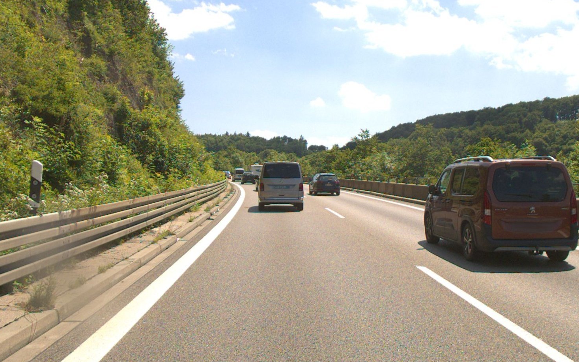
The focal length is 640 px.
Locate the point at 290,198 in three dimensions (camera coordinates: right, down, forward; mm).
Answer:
(55, 662, 25172)

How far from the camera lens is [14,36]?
1700 cm

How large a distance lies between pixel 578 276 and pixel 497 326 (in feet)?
13.4

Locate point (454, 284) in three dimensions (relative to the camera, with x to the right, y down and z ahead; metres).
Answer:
(2.34, 1.39, 9.04)

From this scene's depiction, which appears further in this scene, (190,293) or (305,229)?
(305,229)

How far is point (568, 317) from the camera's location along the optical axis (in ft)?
22.8

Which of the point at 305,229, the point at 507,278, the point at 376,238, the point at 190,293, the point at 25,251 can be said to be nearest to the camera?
the point at 25,251

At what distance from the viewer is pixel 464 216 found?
38.7 feet

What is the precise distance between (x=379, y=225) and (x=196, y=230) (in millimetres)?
5491

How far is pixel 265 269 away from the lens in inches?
406

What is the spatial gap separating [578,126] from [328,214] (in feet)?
43.1

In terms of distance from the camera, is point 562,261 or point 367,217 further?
point 367,217

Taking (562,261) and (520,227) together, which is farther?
(562,261)

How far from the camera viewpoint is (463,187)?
12202mm

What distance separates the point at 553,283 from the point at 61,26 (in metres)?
31.0

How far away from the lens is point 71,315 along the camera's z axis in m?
6.91

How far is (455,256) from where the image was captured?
11.9 metres

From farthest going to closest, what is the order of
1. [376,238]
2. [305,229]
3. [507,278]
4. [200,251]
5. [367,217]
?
[367,217] > [305,229] > [376,238] > [200,251] > [507,278]

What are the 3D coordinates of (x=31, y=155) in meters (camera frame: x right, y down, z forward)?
(-5.94, -0.56, 14.73)

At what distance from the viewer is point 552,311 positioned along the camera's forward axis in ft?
23.9

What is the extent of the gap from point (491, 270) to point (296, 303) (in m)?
4.23

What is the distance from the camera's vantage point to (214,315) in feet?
22.8

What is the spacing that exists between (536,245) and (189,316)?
5.97 meters
